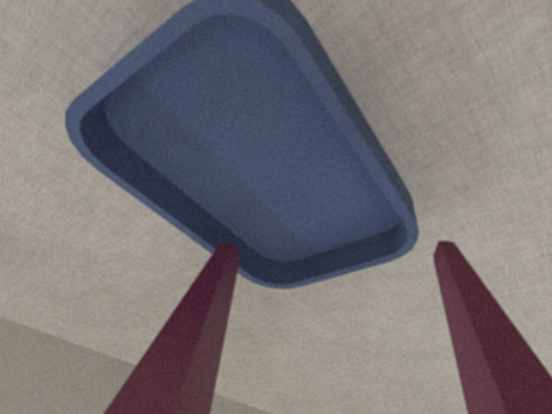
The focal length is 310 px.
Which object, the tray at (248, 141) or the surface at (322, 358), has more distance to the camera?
the surface at (322, 358)
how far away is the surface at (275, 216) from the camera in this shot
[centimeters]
15.6 cm
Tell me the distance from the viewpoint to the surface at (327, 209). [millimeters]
145 mm
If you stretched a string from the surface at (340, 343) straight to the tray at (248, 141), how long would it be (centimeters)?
20.5 cm
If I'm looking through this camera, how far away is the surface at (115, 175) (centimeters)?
13.2 cm
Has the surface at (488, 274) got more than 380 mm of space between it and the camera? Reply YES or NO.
NO
